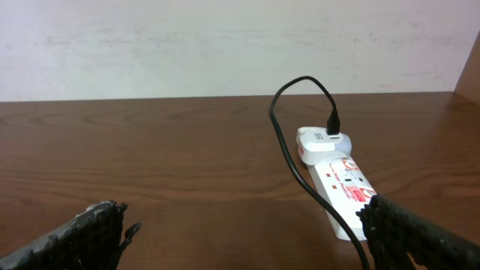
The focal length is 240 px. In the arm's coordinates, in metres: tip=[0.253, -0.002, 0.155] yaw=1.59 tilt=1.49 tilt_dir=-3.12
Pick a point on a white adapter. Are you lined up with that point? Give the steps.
White adapter: pixel (343, 187)
Spot straight below the gripper: below the picture
Error right in the picture ≈ 0.125 m
Error up in the picture ≈ 0.162 m
Picture right, in the arm's axes = (cos(yaw), sin(yaw)) = (cos(1.59), sin(1.59)) = (-0.019, 1.000)
Picture up, in the arm's axes = (-sin(yaw), cos(yaw)) = (-1.000, -0.019)
Move = error right * picture right + error up * picture up = 0.125 * (-0.019, 1.000) + 0.162 * (-1.000, -0.019) = (-0.164, 0.122) m
Target = tip + move = (0.253, -0.002) + (-0.164, 0.122) = (0.089, 0.120) m
Distance to move = sqrt((-0.164)^2 + 0.122^2) = 0.204 m
Lined up (within 0.02 m)? 0.204 >= 0.02, so no
